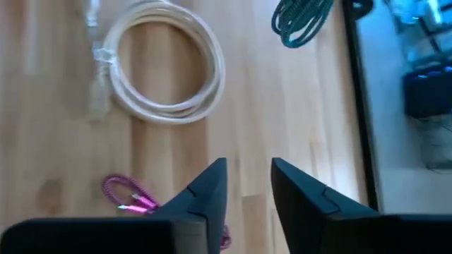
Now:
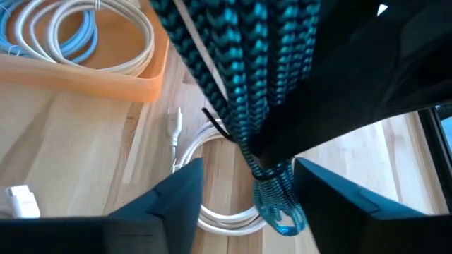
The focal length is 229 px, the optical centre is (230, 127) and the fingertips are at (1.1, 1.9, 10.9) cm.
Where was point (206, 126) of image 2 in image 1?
[139, 1]
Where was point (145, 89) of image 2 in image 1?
out of view
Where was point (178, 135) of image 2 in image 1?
[95, 14]
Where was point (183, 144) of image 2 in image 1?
[105, 25]
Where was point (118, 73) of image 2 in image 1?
out of view
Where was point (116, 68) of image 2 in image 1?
out of view
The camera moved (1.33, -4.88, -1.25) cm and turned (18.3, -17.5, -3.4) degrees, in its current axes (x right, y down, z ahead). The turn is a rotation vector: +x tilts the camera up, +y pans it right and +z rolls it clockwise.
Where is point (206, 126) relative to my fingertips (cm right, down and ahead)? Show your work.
Same point in image 1: (139, 1)
Lens distortion: small
With the camera's turn undone = (139, 1) rotated by (-18.3, 17.5, 3.4) degrees = (223, 87)
Shift in y = 87 - 126 = -39 px
Pixels from centre = 87 - 127 = -40 px
Depth = (focal length · move down - pixels from centre · move ahead) / shift = (229 · (-4.88) - (-40) · (-1.25)) / (-39) = (-1117.52 - 50) / (-39) = -1167.52 / (-39) = 29.9 cm
Right of the camera = (x - centre x) · depth / focal length = (206 - 230) · 29.9 / 229 = -3.1 cm
Down from the camera = (y - centre y) · depth / focal length = (126 - 127) · 29.9 / 229 = -0.1 cm
Offset = (right, down, depth) - fingertips = (-3.1, -0.1, 29.9) - (1.1, 1.9, 10.9) = (-4.2, -2.0, 19.0) cm
Would closing now pinch that exact spot? no
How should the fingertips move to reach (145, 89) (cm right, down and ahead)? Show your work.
Same point in image 1: out of view, so can't triangulate
Depth ≈ 28.0 cm
Right of the camera = (x - centre x) · depth / focal length = (145 - 230) · 28.0 / 229 = -10.4 cm
Down from the camera = (y - centre y) · depth / focal length = (89 - 127) · 28.0 / 229 = -4.6 cm
Offset = (right, down, depth) - fingertips = (-10.4, -4.6, 28.0) - (1.1, 1.9, 10.9) = (-11.5, -6.5, 17.1) cm
Would closing now pinch that exact spot? no
